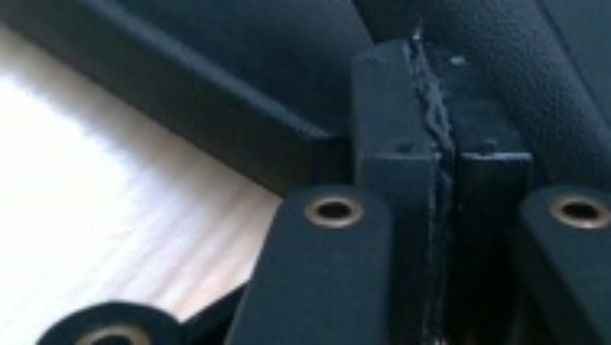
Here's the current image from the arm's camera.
The distance from the camera to the surface at (199,268) is 12.9 cm.
In this image, the depth of the surface at (151,96) is roughly 11.9 cm.
In camera coordinates, the surface at (554,148) has a depth of 10.3 cm.
The z-distance from the camera to the surface at (388,148) is 8.0 cm.
